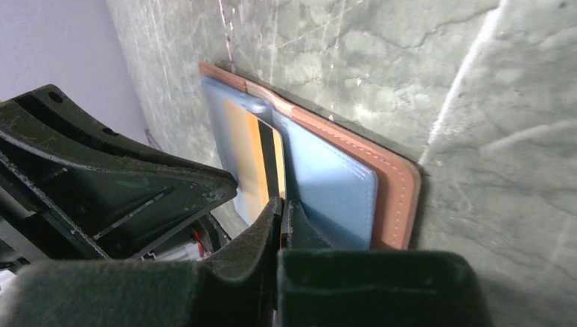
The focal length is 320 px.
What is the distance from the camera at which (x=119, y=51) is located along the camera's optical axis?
1.914 feet

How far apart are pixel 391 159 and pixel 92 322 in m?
0.078

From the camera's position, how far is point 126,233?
0.620ft

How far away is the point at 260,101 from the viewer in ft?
0.481

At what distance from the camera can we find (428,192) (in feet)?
0.284

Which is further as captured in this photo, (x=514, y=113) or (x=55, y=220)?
(x=55, y=220)

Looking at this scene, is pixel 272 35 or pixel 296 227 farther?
pixel 272 35

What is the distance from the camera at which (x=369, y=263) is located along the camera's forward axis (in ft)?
0.107

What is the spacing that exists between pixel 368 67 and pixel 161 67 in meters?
0.298

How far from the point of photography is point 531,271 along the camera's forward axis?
0.224 ft

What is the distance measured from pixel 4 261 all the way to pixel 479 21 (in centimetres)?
24.5

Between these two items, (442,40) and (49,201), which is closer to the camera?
(442,40)

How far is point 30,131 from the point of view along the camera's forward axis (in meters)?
0.158

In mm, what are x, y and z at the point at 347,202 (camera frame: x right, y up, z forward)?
(20, -13, 110)

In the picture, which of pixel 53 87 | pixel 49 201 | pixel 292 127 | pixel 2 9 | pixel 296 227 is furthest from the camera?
pixel 2 9

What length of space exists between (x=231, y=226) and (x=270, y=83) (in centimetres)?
18.9

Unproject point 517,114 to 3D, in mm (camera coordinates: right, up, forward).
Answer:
(45, 10, 61)

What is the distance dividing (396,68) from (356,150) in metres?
0.028

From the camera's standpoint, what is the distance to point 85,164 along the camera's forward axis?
0.527ft

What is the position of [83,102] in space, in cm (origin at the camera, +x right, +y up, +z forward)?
(-36.2, 10.8, 57.9)

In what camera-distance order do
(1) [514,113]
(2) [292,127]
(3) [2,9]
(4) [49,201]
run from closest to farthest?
1. (1) [514,113]
2. (2) [292,127]
3. (4) [49,201]
4. (3) [2,9]

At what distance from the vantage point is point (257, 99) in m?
0.148

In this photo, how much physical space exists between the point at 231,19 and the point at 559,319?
163mm
